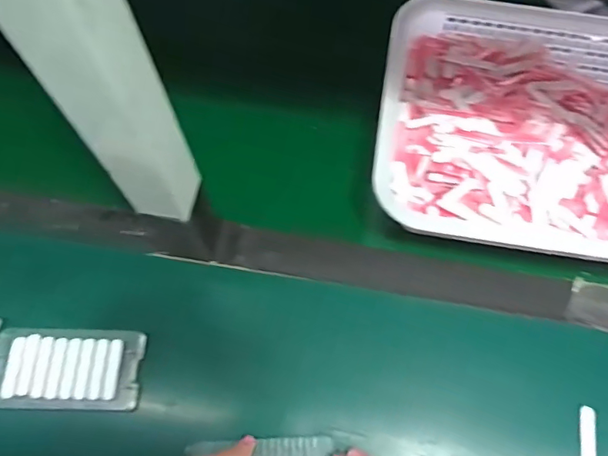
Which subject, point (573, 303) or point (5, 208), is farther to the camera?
point (5, 208)

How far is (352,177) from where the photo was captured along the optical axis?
0.570m

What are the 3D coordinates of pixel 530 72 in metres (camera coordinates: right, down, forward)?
(0.230, -0.157, 0.500)

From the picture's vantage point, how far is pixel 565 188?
1.459ft

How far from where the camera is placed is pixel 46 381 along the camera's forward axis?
43.8cm

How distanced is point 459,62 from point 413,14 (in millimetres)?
69

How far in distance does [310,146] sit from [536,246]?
0.831ft

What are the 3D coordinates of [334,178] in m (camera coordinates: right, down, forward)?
(0.036, -0.055, 0.565)

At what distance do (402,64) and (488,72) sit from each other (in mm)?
90

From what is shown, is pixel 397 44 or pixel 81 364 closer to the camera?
pixel 81 364

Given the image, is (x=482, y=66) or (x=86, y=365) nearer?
(x=86, y=365)

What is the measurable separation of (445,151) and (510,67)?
123 mm

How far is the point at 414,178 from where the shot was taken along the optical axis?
46.9cm

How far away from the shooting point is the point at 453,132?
0.467 m

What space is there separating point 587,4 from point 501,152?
32.4 cm

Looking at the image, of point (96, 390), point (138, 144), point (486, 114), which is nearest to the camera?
point (138, 144)

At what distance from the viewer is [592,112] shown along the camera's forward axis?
50.8cm

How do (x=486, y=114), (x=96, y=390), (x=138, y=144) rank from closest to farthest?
(x=138, y=144) < (x=96, y=390) < (x=486, y=114)

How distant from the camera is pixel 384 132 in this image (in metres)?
0.459

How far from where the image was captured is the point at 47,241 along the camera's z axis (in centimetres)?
49.7

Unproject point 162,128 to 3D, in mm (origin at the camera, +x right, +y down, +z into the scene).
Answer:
(-87, -62, 323)

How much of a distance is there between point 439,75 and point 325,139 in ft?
0.445

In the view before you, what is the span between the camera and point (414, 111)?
0.495 metres
